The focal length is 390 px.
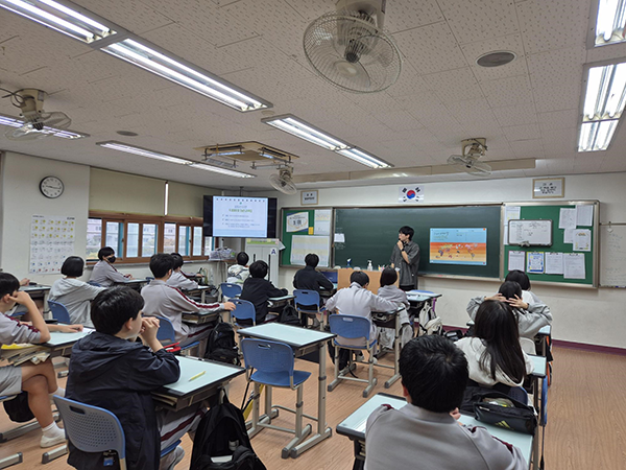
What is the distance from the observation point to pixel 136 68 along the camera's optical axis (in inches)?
99.2

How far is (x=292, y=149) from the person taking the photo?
4734mm

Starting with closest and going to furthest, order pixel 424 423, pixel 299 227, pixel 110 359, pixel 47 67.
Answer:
pixel 424 423 < pixel 110 359 < pixel 47 67 < pixel 299 227

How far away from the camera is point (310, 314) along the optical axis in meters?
5.57

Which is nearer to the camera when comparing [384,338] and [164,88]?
[164,88]

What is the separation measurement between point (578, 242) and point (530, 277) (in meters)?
0.80

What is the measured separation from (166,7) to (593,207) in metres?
5.93

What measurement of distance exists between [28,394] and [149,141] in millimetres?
2855

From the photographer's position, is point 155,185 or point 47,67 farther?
point 155,185

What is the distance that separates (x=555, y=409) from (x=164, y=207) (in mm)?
6772

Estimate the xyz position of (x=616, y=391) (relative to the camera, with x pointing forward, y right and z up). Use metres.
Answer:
(4.03, 3.13, -1.61)

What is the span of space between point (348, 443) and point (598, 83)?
9.83 ft

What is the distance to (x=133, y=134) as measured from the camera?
4.21 meters

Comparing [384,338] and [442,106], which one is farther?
[384,338]

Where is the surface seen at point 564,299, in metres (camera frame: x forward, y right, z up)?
(5.75, 3.71, -0.95)

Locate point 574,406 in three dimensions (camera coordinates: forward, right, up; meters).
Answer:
(3.60, 2.41, -1.58)

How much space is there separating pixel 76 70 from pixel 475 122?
3125 millimetres

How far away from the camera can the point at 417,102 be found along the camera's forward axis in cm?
300

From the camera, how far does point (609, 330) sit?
5.48m

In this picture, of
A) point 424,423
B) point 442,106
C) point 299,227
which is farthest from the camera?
point 299,227

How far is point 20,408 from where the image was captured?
264cm

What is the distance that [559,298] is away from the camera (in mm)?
5781

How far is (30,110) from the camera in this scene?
118 inches
